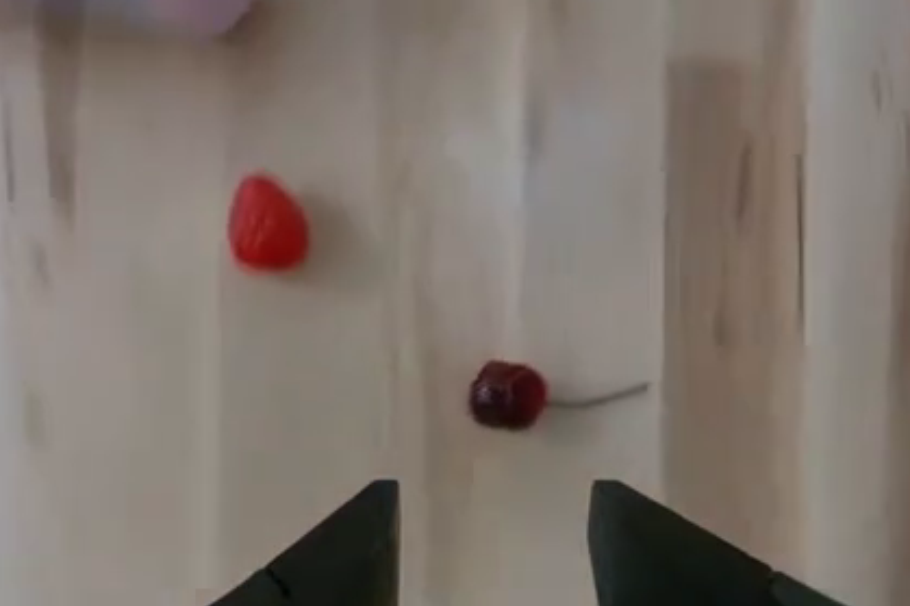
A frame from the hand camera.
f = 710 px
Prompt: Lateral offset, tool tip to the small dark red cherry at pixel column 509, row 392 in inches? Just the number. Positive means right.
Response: 0.3

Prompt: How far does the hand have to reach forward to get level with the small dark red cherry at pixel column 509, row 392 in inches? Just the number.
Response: 3.4

